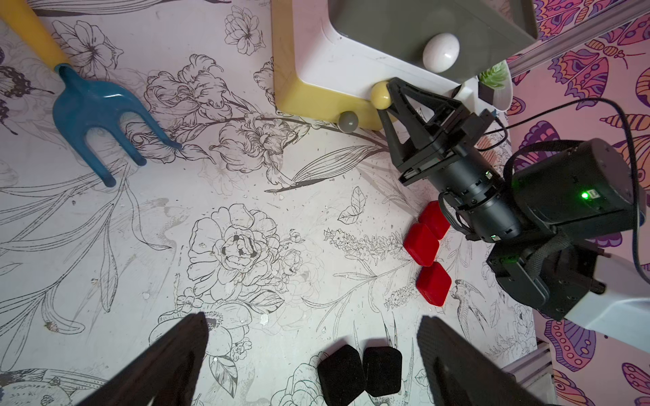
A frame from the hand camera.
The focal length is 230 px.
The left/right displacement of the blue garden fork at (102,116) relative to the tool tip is 8 in to the left.
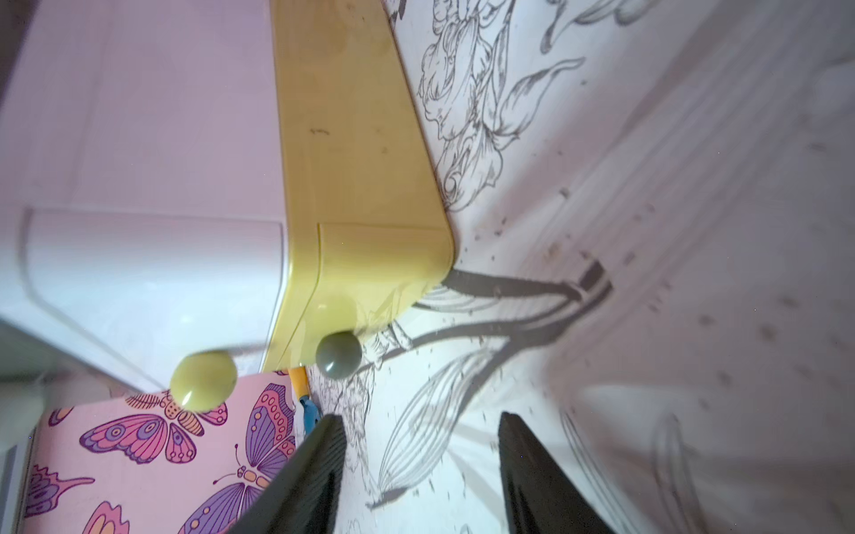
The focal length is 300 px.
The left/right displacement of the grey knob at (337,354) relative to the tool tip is 2 in to the left.
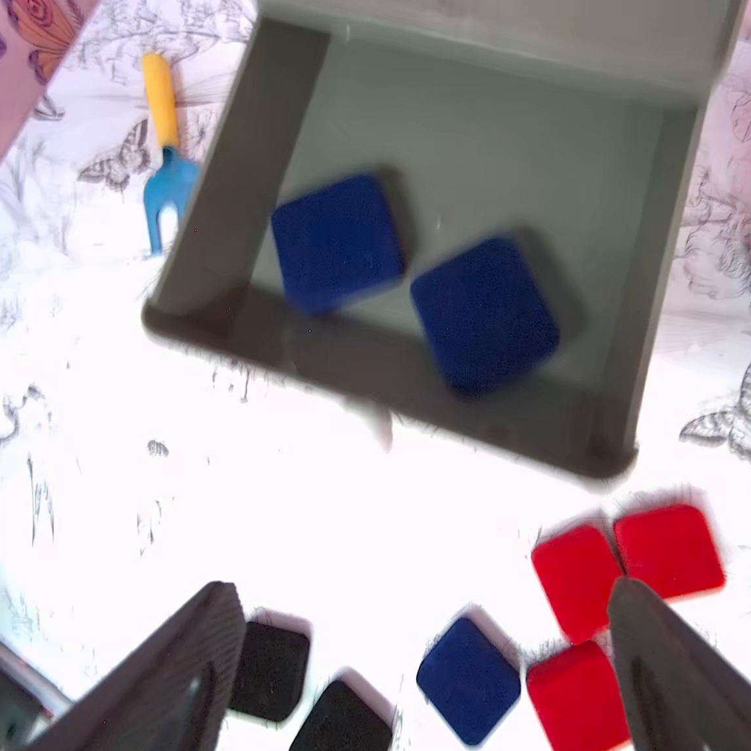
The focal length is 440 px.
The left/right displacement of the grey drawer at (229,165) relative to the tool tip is 4 in to the left.
